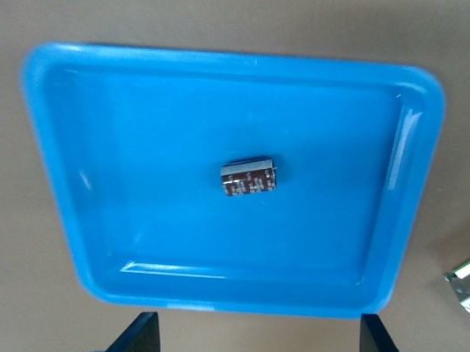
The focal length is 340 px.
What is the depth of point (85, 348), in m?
0.457
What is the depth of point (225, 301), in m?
0.376
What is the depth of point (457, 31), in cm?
27.0
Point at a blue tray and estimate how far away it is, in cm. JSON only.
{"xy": [140, 127], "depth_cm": 30.8}
